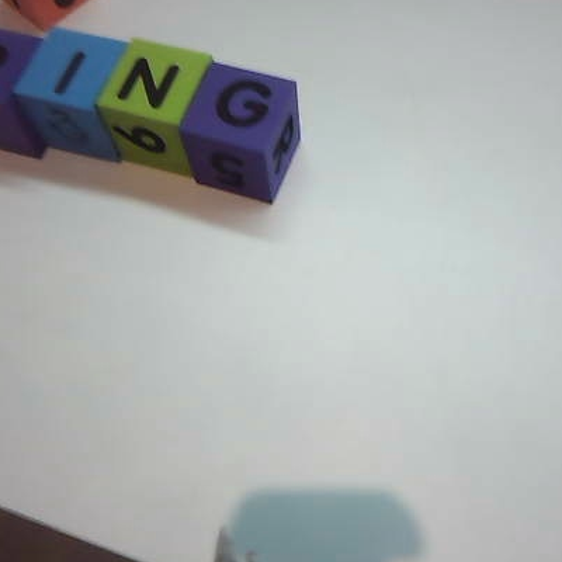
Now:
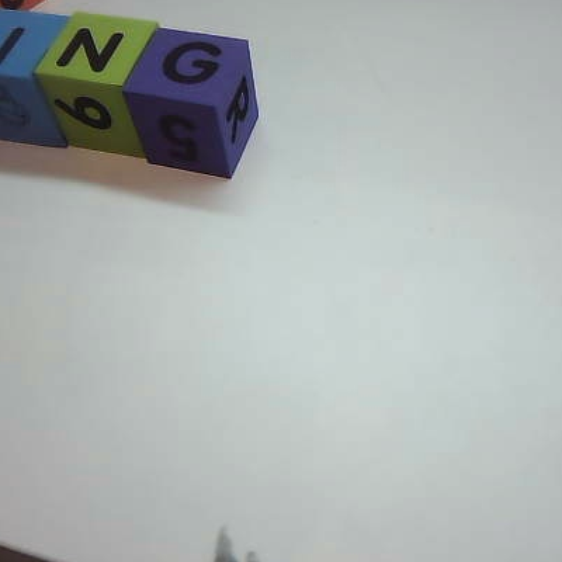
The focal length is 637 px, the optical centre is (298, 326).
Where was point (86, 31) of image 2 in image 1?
[144, 62]
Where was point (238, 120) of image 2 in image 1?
[282, 153]
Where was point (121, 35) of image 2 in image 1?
[177, 68]
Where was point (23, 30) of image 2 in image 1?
[84, 55]
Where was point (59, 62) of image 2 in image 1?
[119, 95]
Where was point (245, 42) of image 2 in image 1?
[293, 83]
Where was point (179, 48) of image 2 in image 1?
[231, 86]
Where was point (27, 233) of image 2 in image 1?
[87, 249]
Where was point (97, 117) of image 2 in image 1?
[152, 143]
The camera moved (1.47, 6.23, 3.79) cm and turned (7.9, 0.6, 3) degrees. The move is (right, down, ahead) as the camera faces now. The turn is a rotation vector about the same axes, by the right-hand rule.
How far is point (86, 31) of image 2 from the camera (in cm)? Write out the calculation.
Same point in image 1: (144, 62)
Lens distortion: small
With the camera's turn undone = (144, 62) rotated by (-7.9, -0.6, -3) degrees = (133, 167)
Shift in y = 167 - 31 = 136 px
Pixels from centre = 167 - 326 = -159 px
Depth = (focal length × move down - pixels from centre × move ahead) / shift = (637 × 6.23 - (-159) × 3.79) / 136 = (3968.51 - (-602.61)) / 136 = 4571.12 / 136 = 33.6 cm
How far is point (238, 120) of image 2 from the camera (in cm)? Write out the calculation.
Same point in image 1: (282, 153)
Lens distortion: small
With the camera's turn undone = (282, 153) rotated by (-7.9, -0.6, -3) degrees = (269, 246)
Shift in y = 246 - 120 = 126 px
Pixels from centre = 246 - 326 = -80 px
Depth = (focal length × move down - pixels from centre × move ahead) / shift = (637 × 6.23 - (-80) × 3.79) / 126 = (3968.51 - (-303.2)) / 126 = 4271.71 / 126 = 33.9 cm
